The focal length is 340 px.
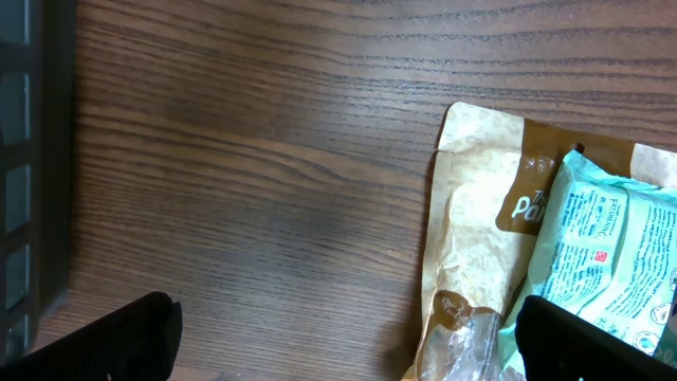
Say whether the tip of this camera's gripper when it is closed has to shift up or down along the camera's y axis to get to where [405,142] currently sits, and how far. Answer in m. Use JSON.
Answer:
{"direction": "up", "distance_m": 0.061}

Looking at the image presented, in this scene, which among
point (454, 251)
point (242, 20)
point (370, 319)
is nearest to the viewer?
point (242, 20)

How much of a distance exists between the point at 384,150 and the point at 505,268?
95 millimetres

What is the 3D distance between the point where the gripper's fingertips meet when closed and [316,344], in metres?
0.149

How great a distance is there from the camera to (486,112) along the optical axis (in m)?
0.187

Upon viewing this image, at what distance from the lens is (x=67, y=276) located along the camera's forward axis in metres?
0.203

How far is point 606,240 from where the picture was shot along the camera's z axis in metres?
0.173

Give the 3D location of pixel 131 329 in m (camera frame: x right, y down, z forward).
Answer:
(-0.047, 0.031, 0.077)

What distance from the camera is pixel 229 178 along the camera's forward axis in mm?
191

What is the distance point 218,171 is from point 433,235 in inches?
5.10

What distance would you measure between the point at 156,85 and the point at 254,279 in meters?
0.122

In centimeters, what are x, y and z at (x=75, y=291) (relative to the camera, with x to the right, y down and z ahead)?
(-16.1, 6.1, 20.8)

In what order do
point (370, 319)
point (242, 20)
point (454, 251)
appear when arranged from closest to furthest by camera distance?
point (242, 20), point (454, 251), point (370, 319)

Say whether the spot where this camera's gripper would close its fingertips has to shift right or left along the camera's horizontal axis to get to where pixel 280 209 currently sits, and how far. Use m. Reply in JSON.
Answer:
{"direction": "left", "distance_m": 0.033}

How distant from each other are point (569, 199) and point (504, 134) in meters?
0.047

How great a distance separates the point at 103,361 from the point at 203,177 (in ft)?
0.432

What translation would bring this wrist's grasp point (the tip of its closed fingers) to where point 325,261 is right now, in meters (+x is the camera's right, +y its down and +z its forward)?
(-0.008, 0.009, 0.114)

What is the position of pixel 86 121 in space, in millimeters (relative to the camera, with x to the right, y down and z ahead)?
(-133, -37, 179)

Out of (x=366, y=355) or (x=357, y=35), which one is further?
(x=366, y=355)

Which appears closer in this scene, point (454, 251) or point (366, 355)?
point (454, 251)

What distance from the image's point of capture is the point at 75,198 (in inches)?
7.50

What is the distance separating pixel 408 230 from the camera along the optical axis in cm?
20.6

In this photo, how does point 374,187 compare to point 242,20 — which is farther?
point 374,187

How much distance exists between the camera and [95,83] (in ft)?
0.570

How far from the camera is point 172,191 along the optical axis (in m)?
0.192

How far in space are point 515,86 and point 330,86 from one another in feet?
0.327

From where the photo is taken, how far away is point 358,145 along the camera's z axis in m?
0.189
